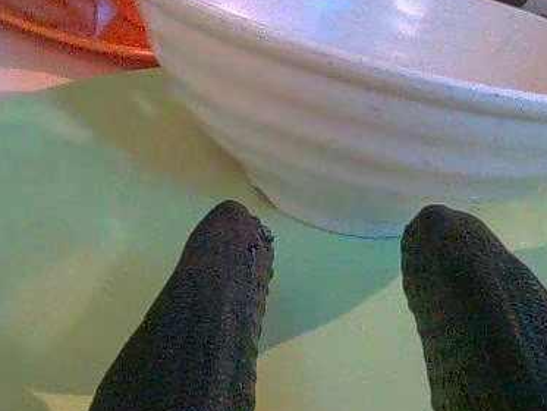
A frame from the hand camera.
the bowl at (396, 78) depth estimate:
11.6 cm
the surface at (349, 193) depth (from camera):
15.4 cm
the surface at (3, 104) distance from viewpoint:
20.7 cm
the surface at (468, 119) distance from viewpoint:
12.0 cm
